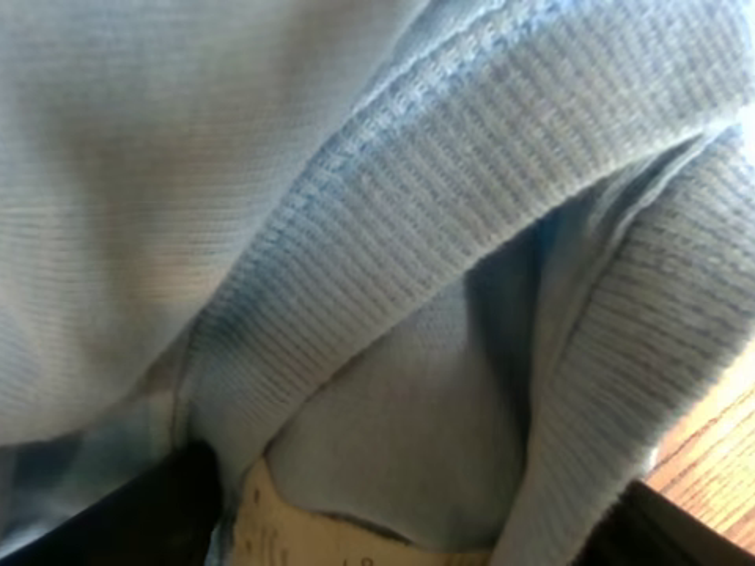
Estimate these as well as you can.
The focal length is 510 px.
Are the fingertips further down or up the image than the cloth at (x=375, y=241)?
down
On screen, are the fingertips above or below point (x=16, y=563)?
above
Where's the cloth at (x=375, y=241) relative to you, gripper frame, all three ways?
1 millimetre to the left, then 48 millimetres up, then 8 millimetres back
